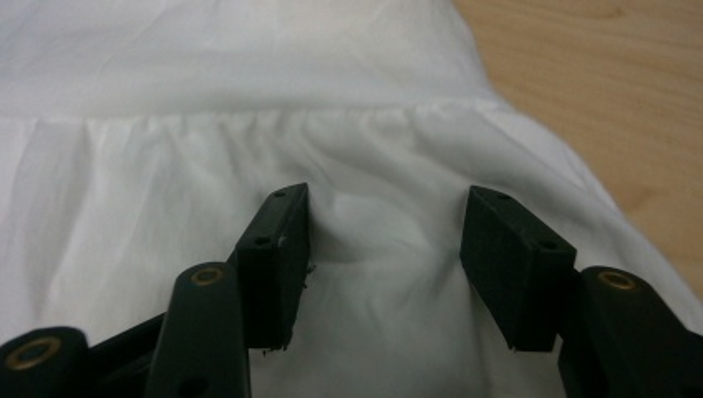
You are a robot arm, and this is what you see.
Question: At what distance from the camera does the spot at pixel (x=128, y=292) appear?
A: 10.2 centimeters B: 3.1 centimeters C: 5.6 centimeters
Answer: A

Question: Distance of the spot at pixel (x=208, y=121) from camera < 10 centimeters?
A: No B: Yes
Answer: A

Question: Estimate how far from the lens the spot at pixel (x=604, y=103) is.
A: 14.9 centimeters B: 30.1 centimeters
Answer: A

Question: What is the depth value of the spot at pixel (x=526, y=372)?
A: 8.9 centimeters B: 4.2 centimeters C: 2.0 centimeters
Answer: A

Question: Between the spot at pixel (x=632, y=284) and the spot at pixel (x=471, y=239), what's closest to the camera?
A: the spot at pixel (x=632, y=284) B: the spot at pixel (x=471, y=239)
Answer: A

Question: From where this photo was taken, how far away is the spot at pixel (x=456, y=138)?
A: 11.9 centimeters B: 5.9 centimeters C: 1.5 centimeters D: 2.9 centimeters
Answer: A

